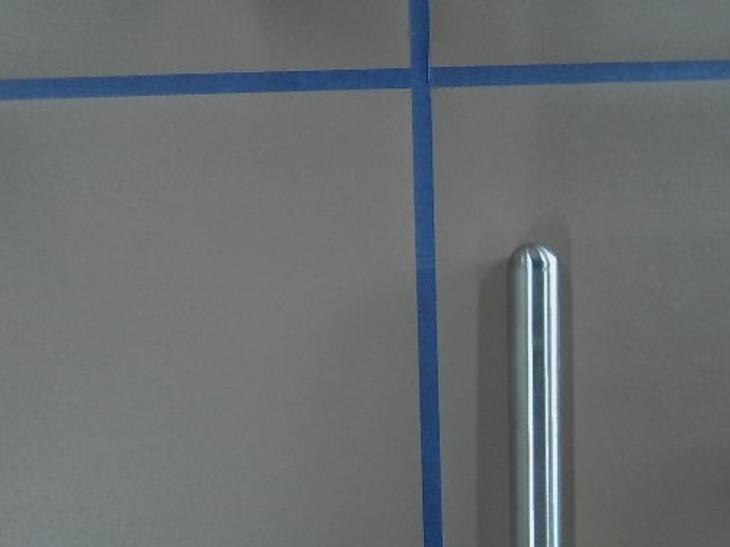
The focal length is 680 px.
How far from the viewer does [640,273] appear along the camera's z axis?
34.6 cm

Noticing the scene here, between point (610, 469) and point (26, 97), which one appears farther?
point (610, 469)

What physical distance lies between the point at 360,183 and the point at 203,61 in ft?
0.32

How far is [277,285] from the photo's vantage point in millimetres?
336

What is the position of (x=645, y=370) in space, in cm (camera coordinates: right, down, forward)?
(14.4, 5.0, 34.9)

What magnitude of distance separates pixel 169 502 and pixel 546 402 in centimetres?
19.6

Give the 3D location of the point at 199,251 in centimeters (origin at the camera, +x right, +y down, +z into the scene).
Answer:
(-8.2, -1.1, 33.3)

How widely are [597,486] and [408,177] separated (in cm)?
18.7

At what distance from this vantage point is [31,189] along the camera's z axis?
1.072 ft

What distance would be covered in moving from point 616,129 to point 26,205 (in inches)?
11.56

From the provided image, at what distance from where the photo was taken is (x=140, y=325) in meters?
0.33

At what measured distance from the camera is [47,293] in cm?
32.9

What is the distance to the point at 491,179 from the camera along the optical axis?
0.34 metres

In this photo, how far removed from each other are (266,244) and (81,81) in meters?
0.12

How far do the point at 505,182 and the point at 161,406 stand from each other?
0.21 meters

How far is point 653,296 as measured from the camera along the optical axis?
0.35 meters

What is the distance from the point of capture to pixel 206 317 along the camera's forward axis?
0.34m

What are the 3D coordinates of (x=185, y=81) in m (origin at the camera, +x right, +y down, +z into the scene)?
(-0.088, -0.093, 0.329)

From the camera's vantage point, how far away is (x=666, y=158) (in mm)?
344
